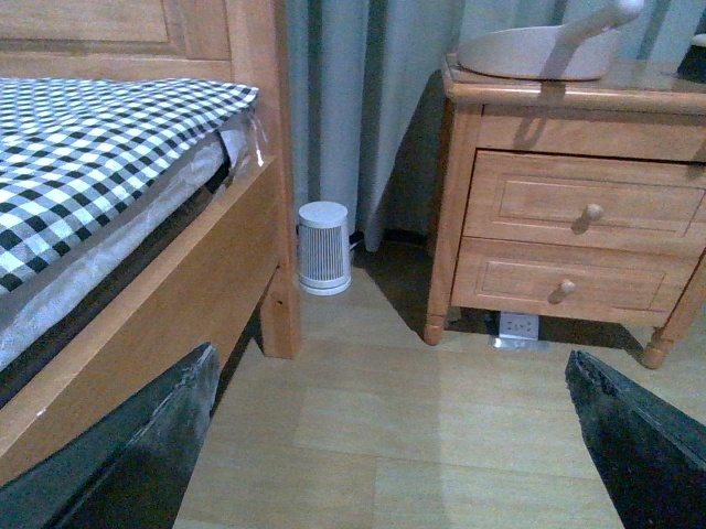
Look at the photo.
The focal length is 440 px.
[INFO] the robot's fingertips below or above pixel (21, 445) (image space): Above
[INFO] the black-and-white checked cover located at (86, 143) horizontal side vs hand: Left
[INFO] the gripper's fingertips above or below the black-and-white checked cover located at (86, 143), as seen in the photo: Below
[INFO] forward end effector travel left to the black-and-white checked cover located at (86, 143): 9.7 in
